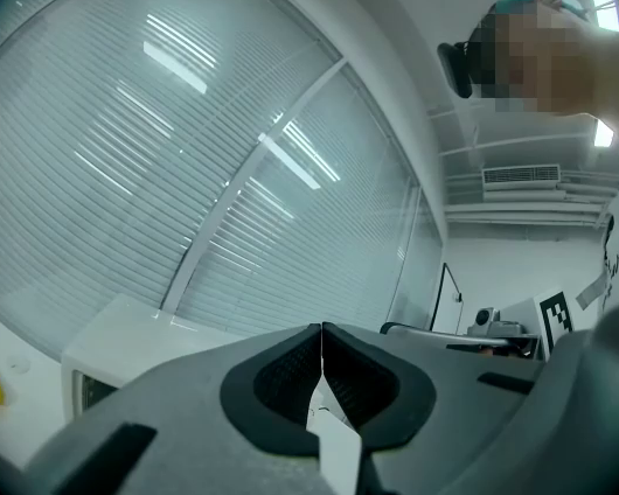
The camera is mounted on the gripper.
[INFO] point (x=301, y=318) distance to camera: 60.7 cm
[INFO] distant one of point (x=320, y=280), point (x=214, y=259): point (x=320, y=280)
[INFO] point (x=470, y=172) camera depth: 164.3 cm
[INFO] point (x=338, y=312) depth from viewpoint: 71.9 cm
[INFO] point (x=276, y=208) distance to camera: 51.4 cm
[INFO] distance point (x=214, y=259) to point (x=338, y=312): 52.8 cm
[INFO] point (x=304, y=179) depth from viewpoint: 56.4 cm
